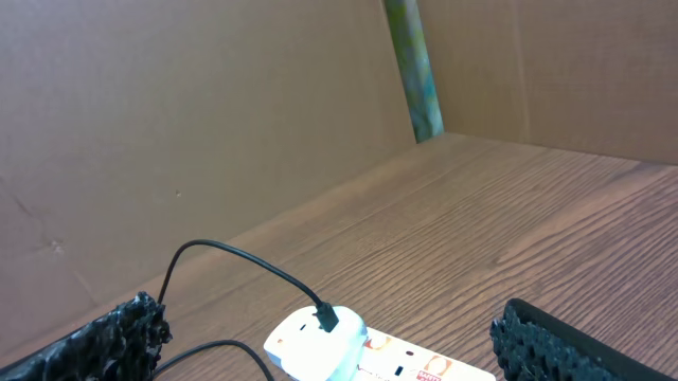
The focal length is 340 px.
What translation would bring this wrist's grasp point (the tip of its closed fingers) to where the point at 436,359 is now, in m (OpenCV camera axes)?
(0.077, 0.095, 0.165)

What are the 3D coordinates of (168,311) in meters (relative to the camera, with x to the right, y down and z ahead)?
(-0.235, 0.174, 0.482)

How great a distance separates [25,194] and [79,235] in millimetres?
91

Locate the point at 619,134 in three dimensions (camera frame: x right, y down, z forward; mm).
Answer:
(371, -71, 445)

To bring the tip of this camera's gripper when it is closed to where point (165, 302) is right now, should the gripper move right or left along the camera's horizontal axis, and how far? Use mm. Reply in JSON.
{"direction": "left", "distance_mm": 253}

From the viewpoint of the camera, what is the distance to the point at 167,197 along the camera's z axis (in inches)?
22.47

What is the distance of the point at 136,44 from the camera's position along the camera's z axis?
1.659 feet

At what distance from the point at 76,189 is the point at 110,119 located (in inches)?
4.73

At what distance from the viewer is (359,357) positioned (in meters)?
0.273

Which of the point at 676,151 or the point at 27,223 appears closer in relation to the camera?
the point at 676,151

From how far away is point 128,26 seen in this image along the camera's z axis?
0.497 meters

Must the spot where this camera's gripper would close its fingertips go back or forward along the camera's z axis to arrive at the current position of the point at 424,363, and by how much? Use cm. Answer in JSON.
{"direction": "forward", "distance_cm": 16.3}

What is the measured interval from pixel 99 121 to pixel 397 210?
1.536 ft

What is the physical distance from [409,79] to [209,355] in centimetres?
61.1

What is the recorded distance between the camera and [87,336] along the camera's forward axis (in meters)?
0.069

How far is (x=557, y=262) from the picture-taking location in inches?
13.16

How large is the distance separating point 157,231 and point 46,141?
0.201 metres

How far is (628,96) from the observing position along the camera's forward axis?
0.418 metres

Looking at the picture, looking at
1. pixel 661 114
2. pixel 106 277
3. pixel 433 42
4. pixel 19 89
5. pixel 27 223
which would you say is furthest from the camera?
pixel 433 42

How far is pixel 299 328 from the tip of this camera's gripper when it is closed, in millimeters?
256

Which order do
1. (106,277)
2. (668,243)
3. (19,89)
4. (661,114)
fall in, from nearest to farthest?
(668,243) → (661,114) → (19,89) → (106,277)

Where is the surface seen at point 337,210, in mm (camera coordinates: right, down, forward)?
(3, 36, 591)

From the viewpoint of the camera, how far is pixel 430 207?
0.500 metres

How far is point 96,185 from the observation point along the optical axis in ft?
1.729

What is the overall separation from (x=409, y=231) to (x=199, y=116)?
38.1cm

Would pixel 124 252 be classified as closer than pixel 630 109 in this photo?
No

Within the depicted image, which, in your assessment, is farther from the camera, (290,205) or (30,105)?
(290,205)
